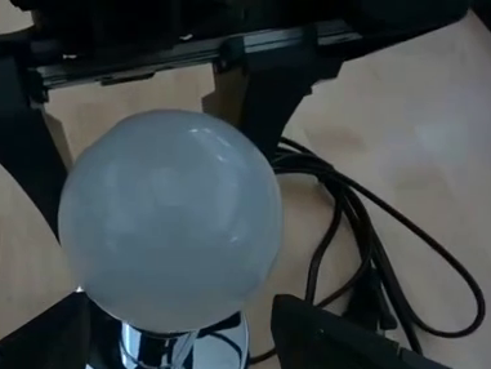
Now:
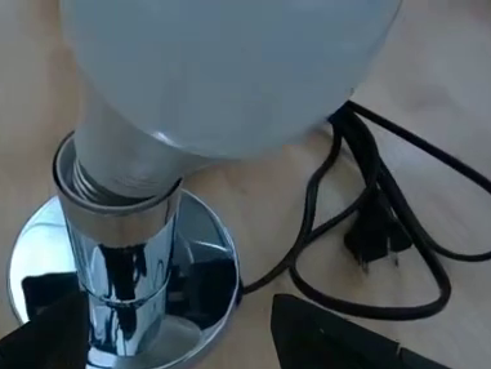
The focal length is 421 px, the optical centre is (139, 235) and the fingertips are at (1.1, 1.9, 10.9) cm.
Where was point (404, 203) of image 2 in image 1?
[393, 280]
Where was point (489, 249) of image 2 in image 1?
[460, 329]
